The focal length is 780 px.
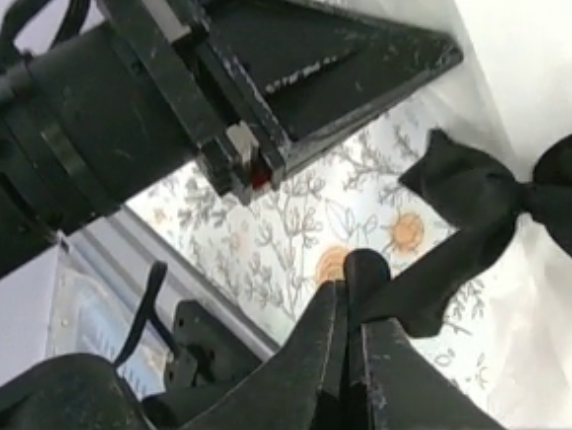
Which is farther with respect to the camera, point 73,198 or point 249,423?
point 73,198

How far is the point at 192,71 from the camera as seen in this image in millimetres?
252

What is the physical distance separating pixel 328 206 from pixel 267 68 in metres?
0.15

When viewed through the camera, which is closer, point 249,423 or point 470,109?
point 249,423

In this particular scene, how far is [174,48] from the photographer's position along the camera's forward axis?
24.6cm

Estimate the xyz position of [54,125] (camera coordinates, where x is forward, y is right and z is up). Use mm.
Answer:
(246, -71, 28)

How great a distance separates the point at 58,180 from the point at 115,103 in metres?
0.03

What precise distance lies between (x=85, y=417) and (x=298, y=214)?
0.15m

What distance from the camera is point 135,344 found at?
55.8cm

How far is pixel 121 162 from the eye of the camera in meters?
0.25

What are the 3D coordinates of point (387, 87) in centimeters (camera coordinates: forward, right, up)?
(27.1, 3.6, 4.5)

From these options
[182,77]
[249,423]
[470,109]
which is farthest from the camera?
[470,109]

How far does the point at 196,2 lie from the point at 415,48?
80mm

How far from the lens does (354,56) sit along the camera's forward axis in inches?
10.67

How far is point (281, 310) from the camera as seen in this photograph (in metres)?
0.43

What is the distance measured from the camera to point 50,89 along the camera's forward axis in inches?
9.76

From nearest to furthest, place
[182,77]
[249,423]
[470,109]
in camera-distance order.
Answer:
[249,423], [182,77], [470,109]

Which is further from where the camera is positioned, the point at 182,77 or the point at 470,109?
the point at 470,109

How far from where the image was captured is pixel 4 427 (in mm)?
363

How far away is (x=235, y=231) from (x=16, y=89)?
0.760 ft

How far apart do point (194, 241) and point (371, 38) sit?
0.861ft

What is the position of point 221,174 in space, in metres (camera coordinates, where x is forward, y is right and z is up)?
(0.250, -0.020, 0.013)

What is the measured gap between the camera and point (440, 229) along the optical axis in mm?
335
